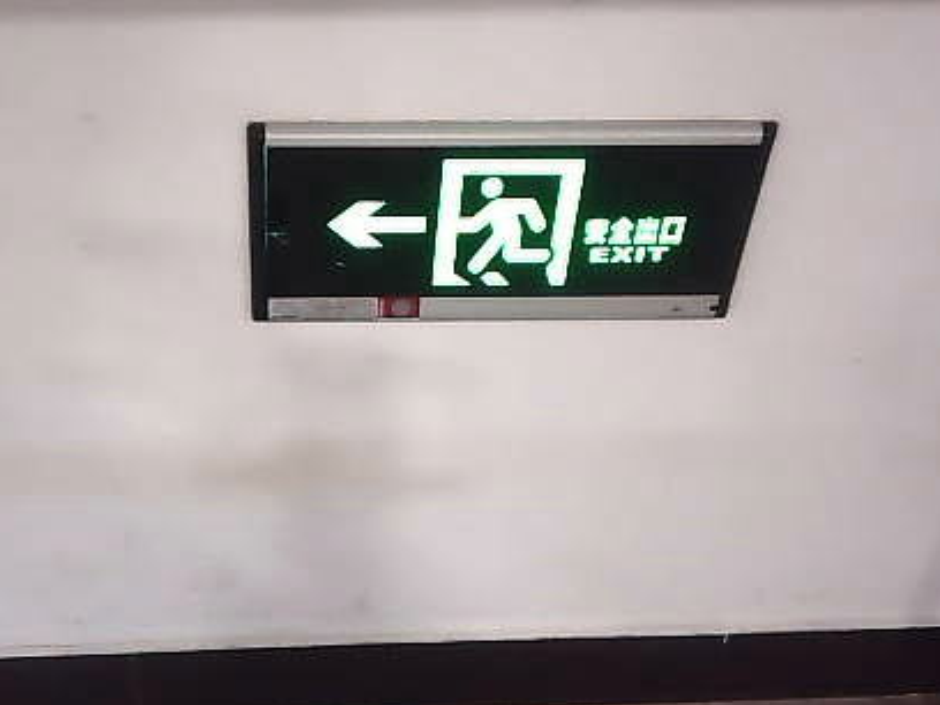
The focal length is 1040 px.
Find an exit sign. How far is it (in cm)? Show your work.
Position in the image: (383, 222)
Opposite edges: (249, 221), (749, 221)
Apparent span = 749 - 249 = 500 px
Actual span ≈ 38.3 cm
Depth = focal length × actual span / apparent span = 1040 × 38.3 / 500 = 79.7 cm
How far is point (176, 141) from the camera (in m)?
0.754
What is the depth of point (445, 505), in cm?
98.7
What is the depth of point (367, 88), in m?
0.736
